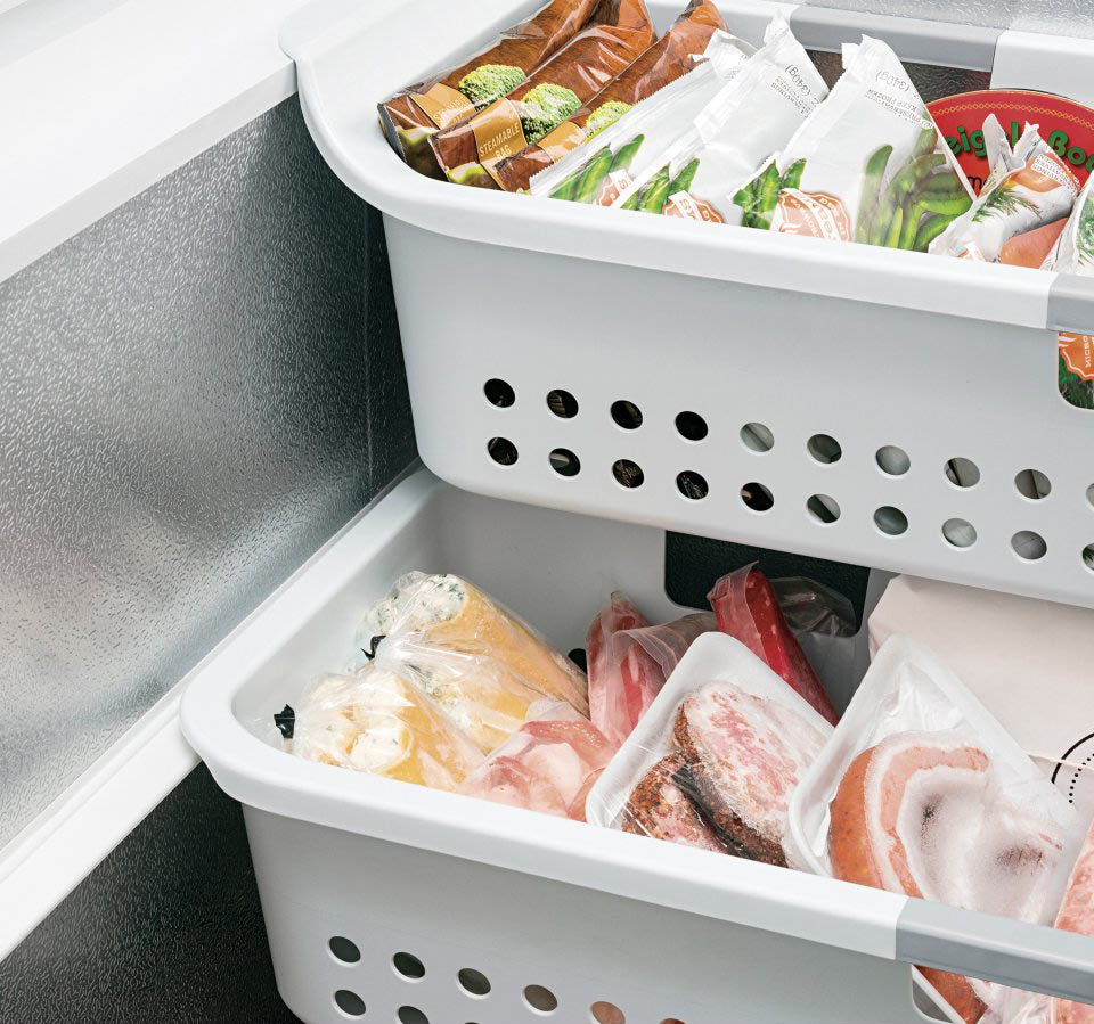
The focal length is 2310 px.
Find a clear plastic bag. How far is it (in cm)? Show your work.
Pixel: (382, 729)
Edge pixels: (300, 704), (480, 761)
Apparent span = sqrt((480 - 300)^2 + (761 - 704)^2) = 189 px
Real span ≈ 13.1 cm
Distance from the camera = focal length * real span / apparent span = 2310 * 13.1 / 189 = 160.1 cm
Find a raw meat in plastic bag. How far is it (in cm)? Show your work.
Pixel: (767, 632)
Edge pixels: (724, 576), (835, 722)
Apparent span = sqrt((835 - 724)^2 + (722 - 576)^2) = 183 px
Real span ≈ 13.9 cm
Distance from the camera = focal length * real span / apparent span = 2310 * 13.9 / 183 = 175.5 cm
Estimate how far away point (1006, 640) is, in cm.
161.7
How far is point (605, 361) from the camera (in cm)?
154.8
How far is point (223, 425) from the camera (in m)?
1.617
